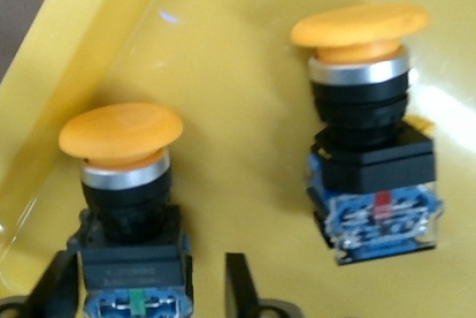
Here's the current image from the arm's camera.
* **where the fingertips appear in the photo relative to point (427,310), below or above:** above
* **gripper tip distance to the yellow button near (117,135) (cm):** 6.2
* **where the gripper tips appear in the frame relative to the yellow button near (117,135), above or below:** below
